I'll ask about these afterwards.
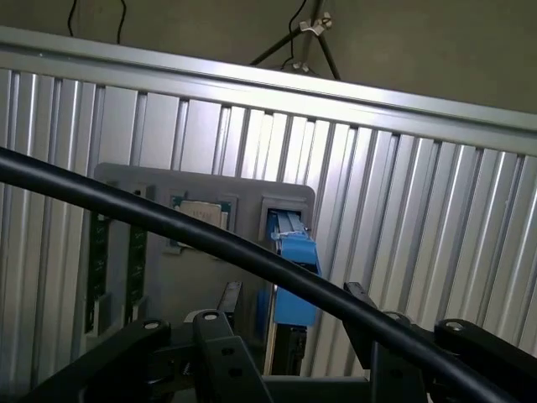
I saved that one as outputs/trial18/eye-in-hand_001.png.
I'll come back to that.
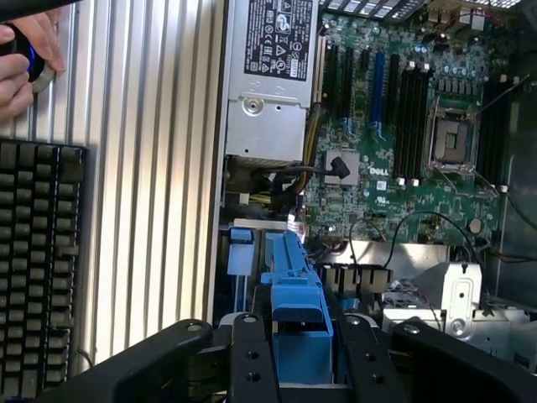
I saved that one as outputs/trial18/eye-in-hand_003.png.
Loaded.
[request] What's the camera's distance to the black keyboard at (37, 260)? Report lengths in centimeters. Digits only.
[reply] 36.8
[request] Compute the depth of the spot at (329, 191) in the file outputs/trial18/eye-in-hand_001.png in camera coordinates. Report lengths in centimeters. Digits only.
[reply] 31.3
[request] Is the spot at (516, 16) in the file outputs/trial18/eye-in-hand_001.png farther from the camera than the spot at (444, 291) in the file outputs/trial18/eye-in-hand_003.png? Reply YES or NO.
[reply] YES.
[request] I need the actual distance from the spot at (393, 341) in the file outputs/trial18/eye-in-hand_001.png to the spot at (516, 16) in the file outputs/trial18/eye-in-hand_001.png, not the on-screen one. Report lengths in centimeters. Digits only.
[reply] 150.8
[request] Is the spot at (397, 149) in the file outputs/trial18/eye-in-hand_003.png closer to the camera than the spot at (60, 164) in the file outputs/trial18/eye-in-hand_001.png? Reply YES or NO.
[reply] NO.
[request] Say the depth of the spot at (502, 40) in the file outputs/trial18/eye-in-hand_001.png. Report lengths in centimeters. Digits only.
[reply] 114.0
